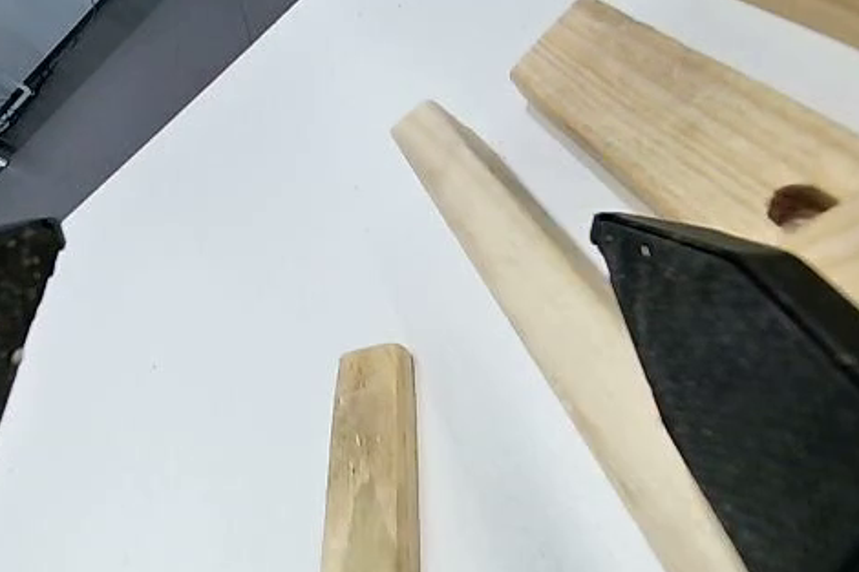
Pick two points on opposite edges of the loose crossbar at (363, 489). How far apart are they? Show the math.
Real span ≈ 2.6 cm
Endpoints: (326, 489), (417, 489)
Apparent span = 417 - 326 = 91 px
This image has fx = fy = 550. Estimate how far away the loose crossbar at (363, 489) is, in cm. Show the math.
Depth = focal length × real span / apparent span = 550 × 2.6 / 91 = 15.7 cm
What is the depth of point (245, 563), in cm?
17.6
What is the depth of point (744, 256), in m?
0.064
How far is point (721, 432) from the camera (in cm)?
6.7
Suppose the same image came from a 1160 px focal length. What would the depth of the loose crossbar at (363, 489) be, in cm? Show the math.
Depth = focal length × real span / apparent span = 1160 × 2.6 / 91 = 33.1 cm
